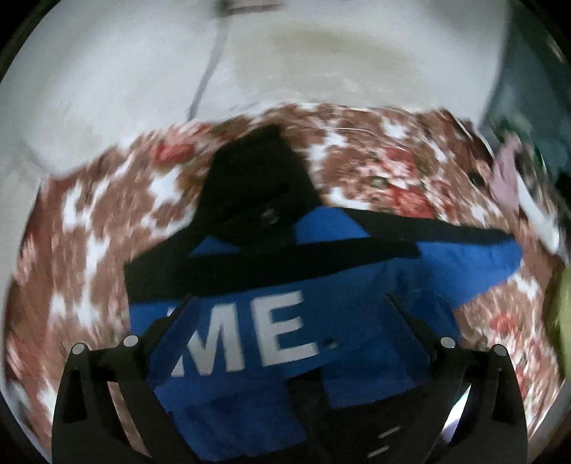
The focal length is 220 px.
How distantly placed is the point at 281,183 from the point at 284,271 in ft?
0.637

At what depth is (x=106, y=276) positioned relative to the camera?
0.328m

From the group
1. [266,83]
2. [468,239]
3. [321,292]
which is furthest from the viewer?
[266,83]

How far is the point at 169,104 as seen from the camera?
498mm

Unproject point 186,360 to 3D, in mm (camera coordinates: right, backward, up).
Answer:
(-145, -252, -177)

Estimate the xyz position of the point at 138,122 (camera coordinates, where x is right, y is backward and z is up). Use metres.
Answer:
(-0.471, -0.500, 0.353)

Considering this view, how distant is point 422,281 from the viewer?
1.126 feet

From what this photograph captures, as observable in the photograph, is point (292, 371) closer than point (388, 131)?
Yes

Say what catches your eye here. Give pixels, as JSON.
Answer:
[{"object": "flowery blanket", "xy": [89, 228]}]

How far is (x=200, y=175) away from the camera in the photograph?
486mm

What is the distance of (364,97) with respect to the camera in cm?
61.8

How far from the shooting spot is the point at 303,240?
0.383 metres

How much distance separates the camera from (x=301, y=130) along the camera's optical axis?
572mm

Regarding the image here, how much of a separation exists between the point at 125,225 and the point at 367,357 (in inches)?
21.37

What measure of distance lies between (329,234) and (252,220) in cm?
14.3

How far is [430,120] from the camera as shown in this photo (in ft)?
2.136

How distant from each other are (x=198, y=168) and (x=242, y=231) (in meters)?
0.238

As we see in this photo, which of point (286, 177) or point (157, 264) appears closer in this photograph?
point (157, 264)
